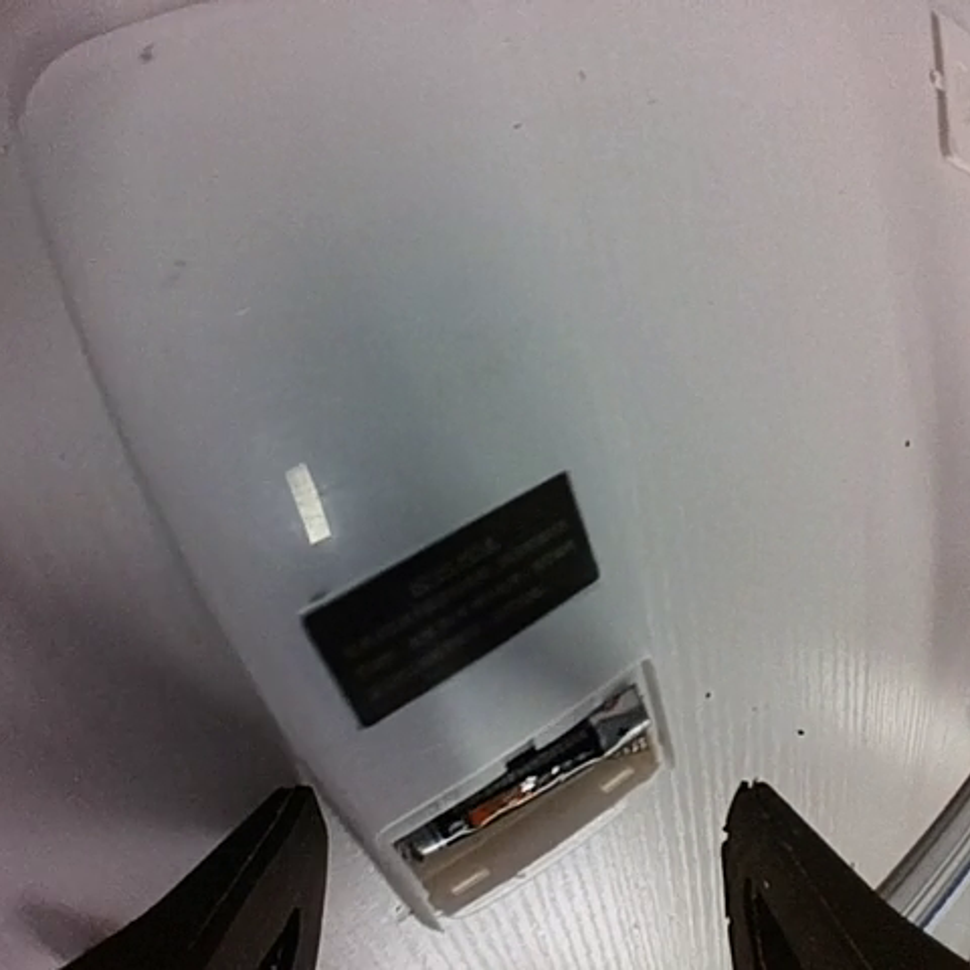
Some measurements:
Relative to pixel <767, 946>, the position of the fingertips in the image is higher.
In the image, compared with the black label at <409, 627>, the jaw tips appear lower.
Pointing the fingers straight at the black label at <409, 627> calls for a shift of 1.3 centimeters left and 3.7 centimeters up.
